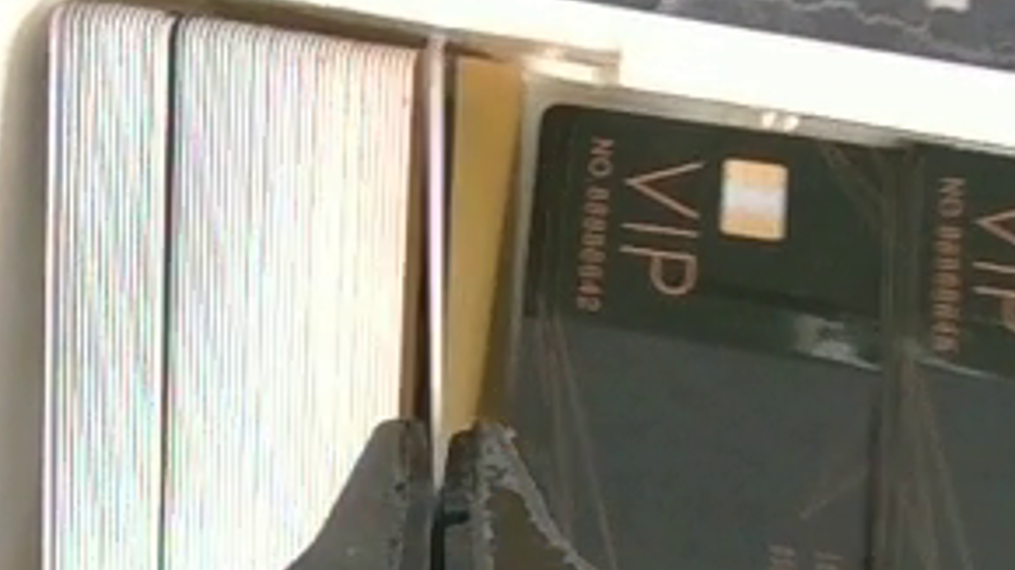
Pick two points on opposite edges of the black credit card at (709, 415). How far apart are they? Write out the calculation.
Actual size ~ 4.9 cm
Edges: (513, 400), (876, 429)
Apparent size = sqrt((876 - 513)**2 + (429 - 400)**2) = 364 px
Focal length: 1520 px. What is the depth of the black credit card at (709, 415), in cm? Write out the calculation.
Depth = focal length * actual size / apparent size = 1520 * 4.9 / 364 = 20.5 cm
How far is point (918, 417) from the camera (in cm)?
20.3
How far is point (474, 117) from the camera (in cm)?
17.8
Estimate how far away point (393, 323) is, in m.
0.17
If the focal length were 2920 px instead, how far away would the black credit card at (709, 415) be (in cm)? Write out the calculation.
Depth = focal length * actual size / apparent size = 2920 * 4.9 / 364 = 39.3 cm
